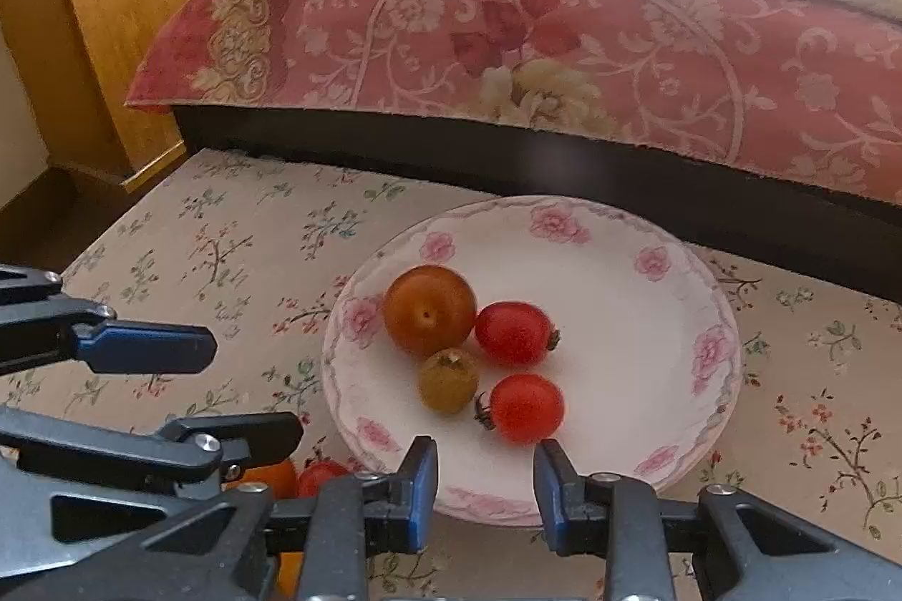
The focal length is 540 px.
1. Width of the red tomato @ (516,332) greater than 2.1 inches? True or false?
false
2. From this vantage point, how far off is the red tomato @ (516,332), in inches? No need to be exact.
9
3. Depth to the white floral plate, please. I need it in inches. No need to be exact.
9
